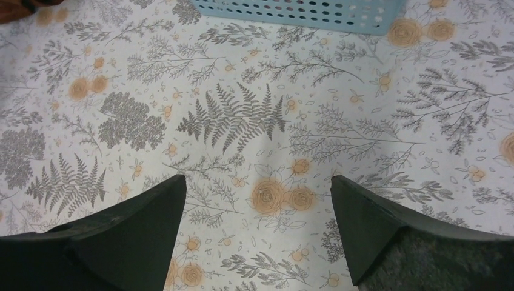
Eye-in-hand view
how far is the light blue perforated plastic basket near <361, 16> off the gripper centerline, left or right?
Just about 4.7 in to the right.
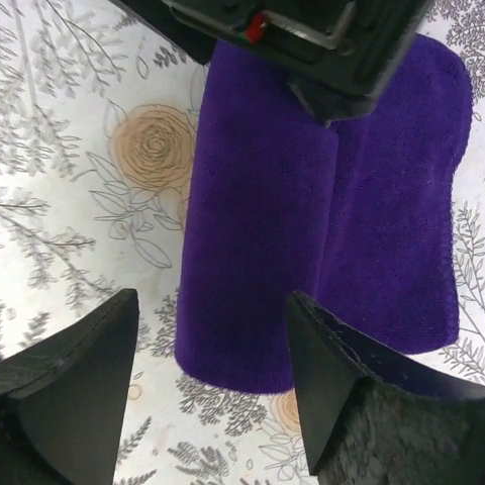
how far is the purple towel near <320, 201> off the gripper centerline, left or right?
Just about 1.6 in to the right.
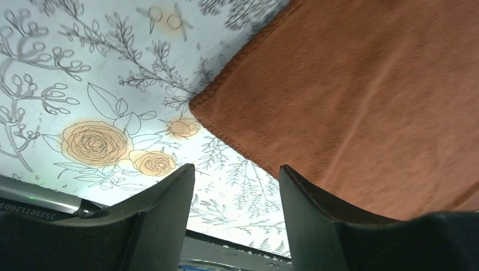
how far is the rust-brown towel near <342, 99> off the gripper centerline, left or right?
Just about 3.1 in to the right.
